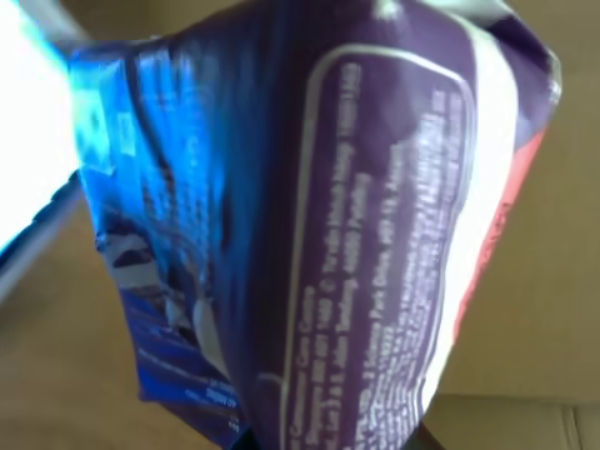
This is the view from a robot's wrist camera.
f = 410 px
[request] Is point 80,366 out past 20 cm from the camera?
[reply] Yep.
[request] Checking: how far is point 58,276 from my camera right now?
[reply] Point 58,276 sits 24 cm from the camera.
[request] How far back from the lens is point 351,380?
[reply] Along the camera's viewing axis, point 351,380 is 6 cm out.
